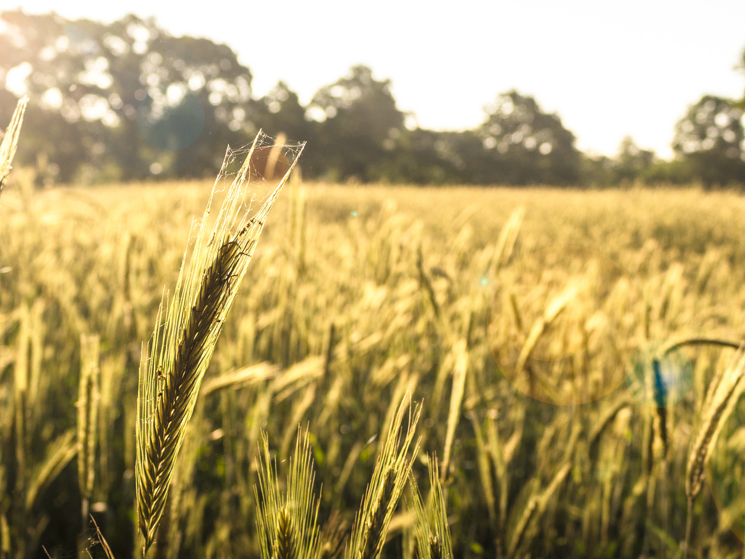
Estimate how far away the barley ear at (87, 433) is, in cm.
57.7
